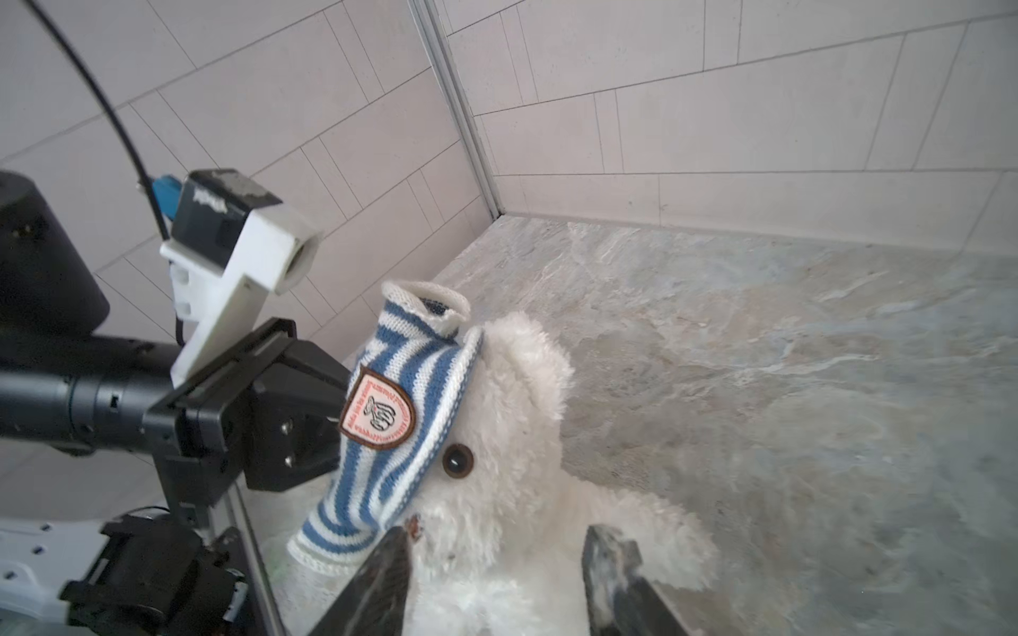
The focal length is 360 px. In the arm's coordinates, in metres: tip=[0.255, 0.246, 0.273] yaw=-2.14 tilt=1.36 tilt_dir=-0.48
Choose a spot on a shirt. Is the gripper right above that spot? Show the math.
Shirt: at (407, 407)
Going straight down, the gripper lands: below the image
Gap right in the image: about -0.049 m
Gap up in the image: about 0.076 m
Image right, in the arm's axes = (cos(yaw), sin(yaw)) = (cos(-2.14), sin(-2.14)) = (-0.539, -0.842)
Image up, in the arm's axes = (-sin(yaw), cos(yaw)) = (0.842, -0.539)
Move = gap right * image right + gap up * image up = -0.049 * (-0.539, -0.842) + 0.076 * (0.842, -0.539) = (0.090, 0.000) m
New position = tip + move = (0.255, 0.246) + (0.090, 0.000) = (0.345, 0.246) m
Length of the move = sqrt(0.090^2 + 0.000^2) = 0.090 m
Lined up (within 0.02 m)? 0.090 >= 0.02, so no
